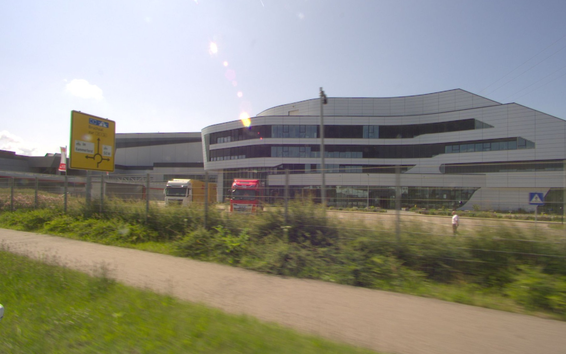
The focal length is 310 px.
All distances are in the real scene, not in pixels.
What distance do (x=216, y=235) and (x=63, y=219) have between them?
7.11 meters

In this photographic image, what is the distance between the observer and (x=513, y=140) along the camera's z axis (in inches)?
2194

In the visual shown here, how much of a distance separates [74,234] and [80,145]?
4612mm

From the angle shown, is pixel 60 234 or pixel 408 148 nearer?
pixel 60 234

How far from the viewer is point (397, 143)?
66022 millimetres

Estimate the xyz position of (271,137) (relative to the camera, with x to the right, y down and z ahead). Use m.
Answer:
(-2.51, -8.07, 67.91)

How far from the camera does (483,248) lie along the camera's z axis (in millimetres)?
5382

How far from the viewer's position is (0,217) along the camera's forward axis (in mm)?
13249

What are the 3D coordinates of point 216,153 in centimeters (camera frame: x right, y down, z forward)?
(-1630, -551, 7705)

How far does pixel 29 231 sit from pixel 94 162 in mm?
3672

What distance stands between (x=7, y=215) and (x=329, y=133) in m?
59.2

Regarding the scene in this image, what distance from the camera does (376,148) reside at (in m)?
66.6

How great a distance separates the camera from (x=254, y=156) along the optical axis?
69160 millimetres

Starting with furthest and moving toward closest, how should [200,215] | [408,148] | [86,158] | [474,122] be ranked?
[408,148] > [474,122] > [86,158] > [200,215]

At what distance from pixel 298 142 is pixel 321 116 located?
190 feet

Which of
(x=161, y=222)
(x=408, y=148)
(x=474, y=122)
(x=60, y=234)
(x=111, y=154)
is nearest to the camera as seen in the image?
(x=161, y=222)

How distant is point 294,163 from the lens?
6718cm

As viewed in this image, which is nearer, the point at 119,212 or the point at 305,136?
the point at 119,212

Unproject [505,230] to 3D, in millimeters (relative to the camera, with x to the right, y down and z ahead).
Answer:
(3727, 859, 5247)

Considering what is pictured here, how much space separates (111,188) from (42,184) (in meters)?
5.07

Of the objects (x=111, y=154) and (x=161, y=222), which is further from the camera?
(x=111, y=154)

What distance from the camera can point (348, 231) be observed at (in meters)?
6.99

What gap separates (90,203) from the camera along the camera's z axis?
1149 cm
